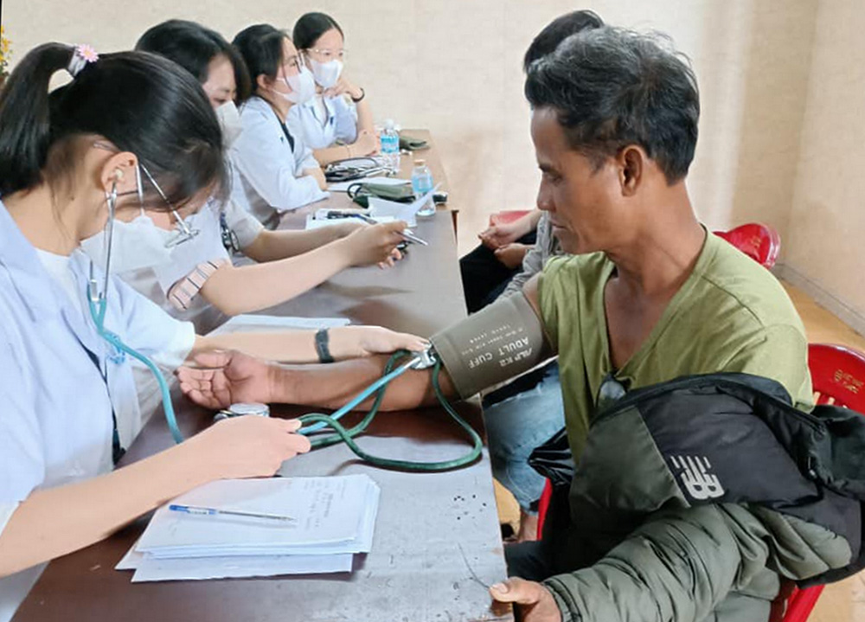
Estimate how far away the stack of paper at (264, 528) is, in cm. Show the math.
Endpoints: (128, 551), (373, 539)
Real span ≈ 27.7 cm
Span in the image = √((373 - 128)² + (551 - 539)²) = 245 px
Focal length ≈ 790 px
Distance from the camera = focal length × real span / span in the image = 790 × 27.7 / 245 = 89.3 cm
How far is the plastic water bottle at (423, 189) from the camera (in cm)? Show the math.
Endpoints: (420, 159), (426, 216)
Real span ≈ 20.3 cm
Span in the image = √((426 - 420)² + (216 - 159)²) = 57 px
Distance from the camera = focal length × real span / span in the image = 790 × 20.3 / 57 = 281.4 cm
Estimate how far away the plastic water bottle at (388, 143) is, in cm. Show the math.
Endpoints: (389, 120), (391, 171)
Real span ≈ 23.4 cm
Span in the image = √((391 - 389)² + (171 - 120)²) = 51 px
Distance from the camera = focal length × real span / span in the image = 790 × 23.4 / 51 = 362.5 cm
